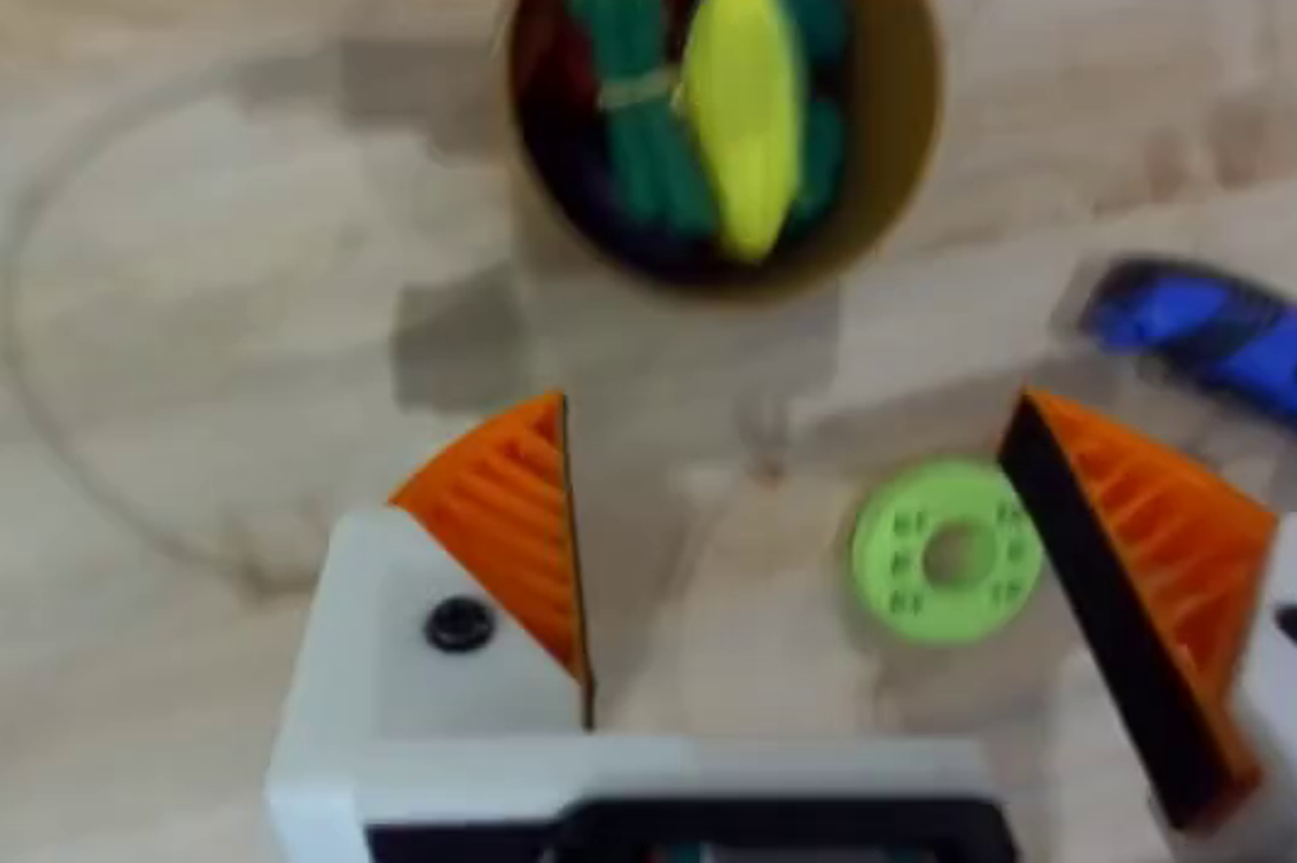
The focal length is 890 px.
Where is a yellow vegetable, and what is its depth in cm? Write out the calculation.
Location: (742, 47)
Edges: (691, 123), (800, 123)
Apparent size = 800 - 691 = 109 px
Actual size: about 3.7 cm
Depth = focal length * actual size / apparent size = 890 * 3.7 / 109 = 30.2 cm
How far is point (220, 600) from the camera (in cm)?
37.1
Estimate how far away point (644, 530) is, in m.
0.394
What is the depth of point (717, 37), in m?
0.281
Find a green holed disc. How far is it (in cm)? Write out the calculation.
Location: (949, 547)
Edges: (903, 473), (984, 635)
Apparent size = sqrt((984 - 903)^2 + (635 - 473)^2) = 181 px
Actual size: about 8.2 cm
Depth = focal length * actual size / apparent size = 890 * 8.2 / 181 = 40.3 cm
